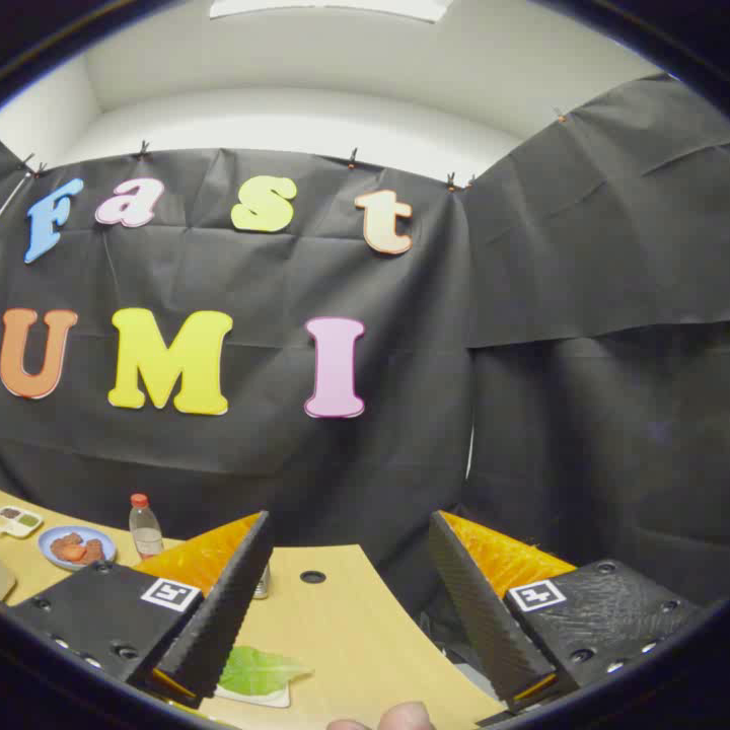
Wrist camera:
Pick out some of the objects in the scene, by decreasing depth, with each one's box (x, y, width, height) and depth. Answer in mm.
- orange letter: [355, 190, 57, 64]; 978 mm
- pink letter: [305, 317, 59, 101]; 900 mm
- yellow letter: [231, 175, 66, 57]; 893 mm
- yellow letter: [108, 308, 125, 107]; 814 mm
- pink letter: [95, 177, 69, 50]; 747 mm
- plastic bottle: [129, 493, 35, 67]; 439 mm

